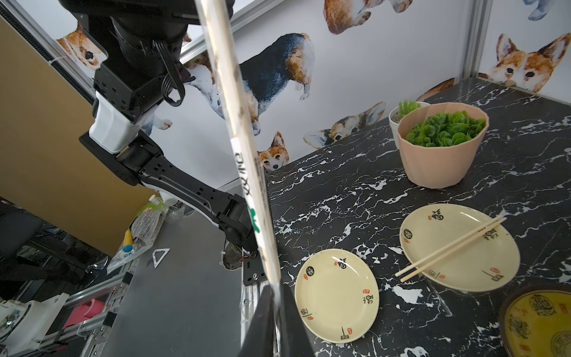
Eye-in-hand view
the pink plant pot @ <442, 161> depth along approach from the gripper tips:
27.6 cm
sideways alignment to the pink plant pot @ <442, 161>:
29.4 cm right
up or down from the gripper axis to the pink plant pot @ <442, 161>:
down
